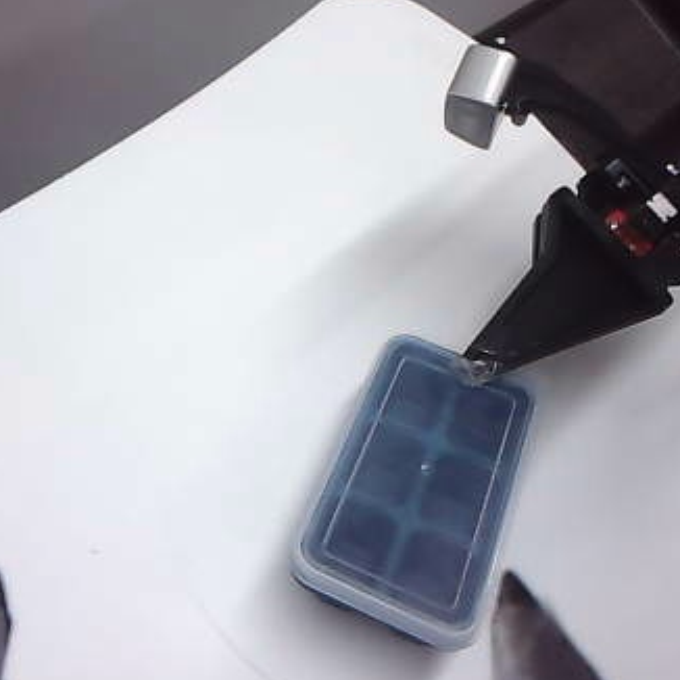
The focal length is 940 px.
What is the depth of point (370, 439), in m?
0.353
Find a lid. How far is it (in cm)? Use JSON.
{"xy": [420, 474], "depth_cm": 34.7}
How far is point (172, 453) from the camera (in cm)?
36.6
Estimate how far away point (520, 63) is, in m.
0.389
